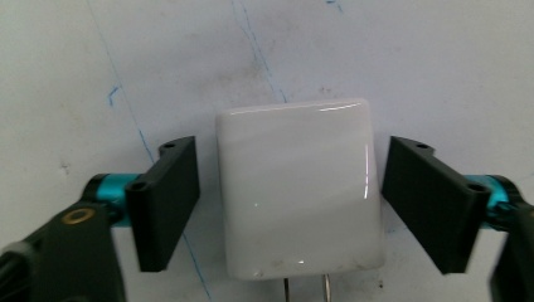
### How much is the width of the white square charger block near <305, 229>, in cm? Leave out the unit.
4.5

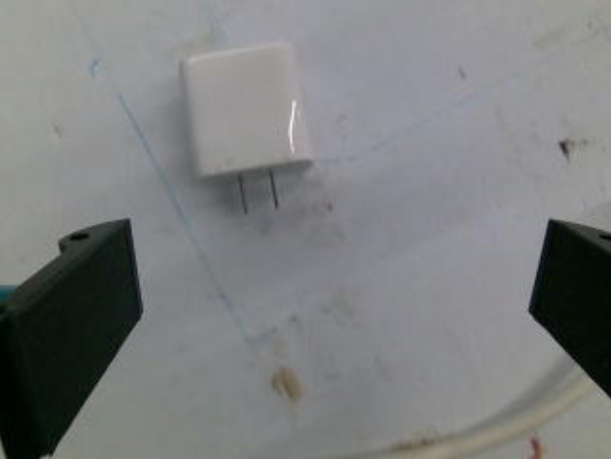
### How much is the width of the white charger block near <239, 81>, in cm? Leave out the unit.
4.4

